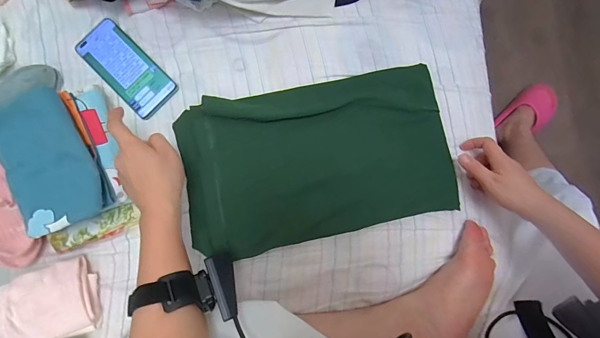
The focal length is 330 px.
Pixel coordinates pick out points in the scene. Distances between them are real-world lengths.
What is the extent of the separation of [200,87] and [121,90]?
121 mm

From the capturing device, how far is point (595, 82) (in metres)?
1.01

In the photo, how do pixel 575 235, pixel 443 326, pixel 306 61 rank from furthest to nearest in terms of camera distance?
pixel 306 61 > pixel 443 326 > pixel 575 235

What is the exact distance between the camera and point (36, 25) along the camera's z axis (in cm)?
53.3

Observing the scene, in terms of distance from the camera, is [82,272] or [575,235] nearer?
[575,235]

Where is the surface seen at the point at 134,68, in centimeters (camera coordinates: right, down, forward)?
(-25.3, -15.4, 51.7)

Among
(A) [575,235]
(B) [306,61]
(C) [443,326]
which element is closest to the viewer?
(A) [575,235]

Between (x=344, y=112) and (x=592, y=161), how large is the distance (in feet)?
3.38

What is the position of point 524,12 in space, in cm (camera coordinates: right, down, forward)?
(70.7, -49.3, 100.1)

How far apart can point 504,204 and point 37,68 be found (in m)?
0.68

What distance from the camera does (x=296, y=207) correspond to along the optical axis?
0.48m

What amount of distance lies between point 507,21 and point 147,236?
3.994 ft

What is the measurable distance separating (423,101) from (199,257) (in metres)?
0.40

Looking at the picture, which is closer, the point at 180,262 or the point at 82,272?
the point at 180,262

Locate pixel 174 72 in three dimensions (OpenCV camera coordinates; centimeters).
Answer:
(-19.1, -14.7, 51.4)

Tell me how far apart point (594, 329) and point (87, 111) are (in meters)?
0.65

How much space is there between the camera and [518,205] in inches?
16.02

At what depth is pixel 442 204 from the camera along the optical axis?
0.48 meters

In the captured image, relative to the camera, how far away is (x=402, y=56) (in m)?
0.51

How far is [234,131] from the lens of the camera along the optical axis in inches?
18.96

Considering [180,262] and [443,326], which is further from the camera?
[443,326]

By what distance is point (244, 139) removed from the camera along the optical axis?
48.2 cm

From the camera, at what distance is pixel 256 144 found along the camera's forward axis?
1.583ft
